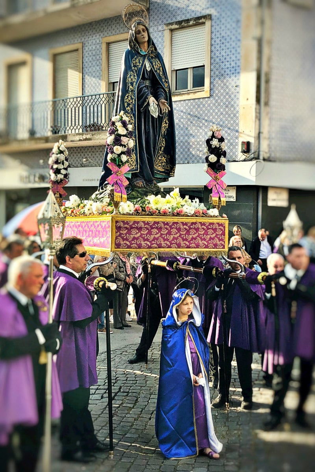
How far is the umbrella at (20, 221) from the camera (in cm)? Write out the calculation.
Endpoints: (3, 235), (44, 201)
Actual size ≈ 32.7 cm
Size in the image = √((44 − 3)² + (235 − 201)²) = 53 px
Focal length ≈ 500 px
Depth = focal length × actual size / size in the image = 500 × 32.7 / 53 = 308.5 cm
